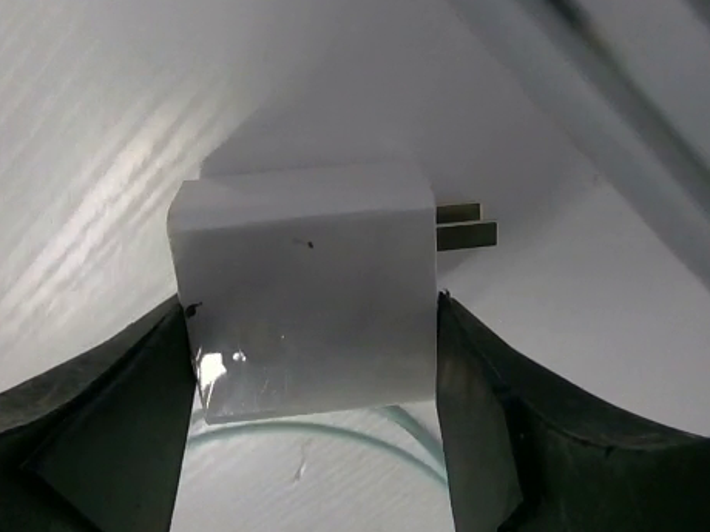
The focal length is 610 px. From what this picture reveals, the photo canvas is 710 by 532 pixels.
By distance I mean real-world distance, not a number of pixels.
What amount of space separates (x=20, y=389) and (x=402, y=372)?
77mm

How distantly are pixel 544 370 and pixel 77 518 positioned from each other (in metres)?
0.070

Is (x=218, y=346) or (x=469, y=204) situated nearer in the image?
(x=218, y=346)

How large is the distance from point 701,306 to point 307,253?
11.7cm

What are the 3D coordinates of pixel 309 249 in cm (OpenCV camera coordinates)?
(-0.9, -0.3, 12.1)

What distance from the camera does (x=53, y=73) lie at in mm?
136

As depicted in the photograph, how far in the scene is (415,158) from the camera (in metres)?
0.148

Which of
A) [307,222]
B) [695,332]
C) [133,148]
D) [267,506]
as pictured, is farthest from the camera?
[267,506]

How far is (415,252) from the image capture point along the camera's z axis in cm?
12.3

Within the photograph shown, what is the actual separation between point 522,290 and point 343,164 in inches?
2.35

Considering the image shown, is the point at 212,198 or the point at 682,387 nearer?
the point at 212,198

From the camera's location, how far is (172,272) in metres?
0.160

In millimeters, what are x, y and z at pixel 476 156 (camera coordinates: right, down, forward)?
(30, -27, 149)

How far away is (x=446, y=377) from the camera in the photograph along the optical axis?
124 mm

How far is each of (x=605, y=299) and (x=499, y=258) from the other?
0.109 feet

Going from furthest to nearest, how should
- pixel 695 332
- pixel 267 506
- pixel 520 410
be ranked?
pixel 267 506, pixel 695 332, pixel 520 410

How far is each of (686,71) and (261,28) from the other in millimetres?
104

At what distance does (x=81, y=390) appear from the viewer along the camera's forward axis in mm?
86

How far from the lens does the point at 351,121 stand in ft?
0.471

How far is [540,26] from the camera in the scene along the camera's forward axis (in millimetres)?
142

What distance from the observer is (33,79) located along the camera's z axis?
137 millimetres

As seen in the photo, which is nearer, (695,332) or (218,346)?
(218,346)

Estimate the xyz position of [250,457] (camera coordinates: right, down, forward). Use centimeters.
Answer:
(-3.2, 5.8, 18.8)
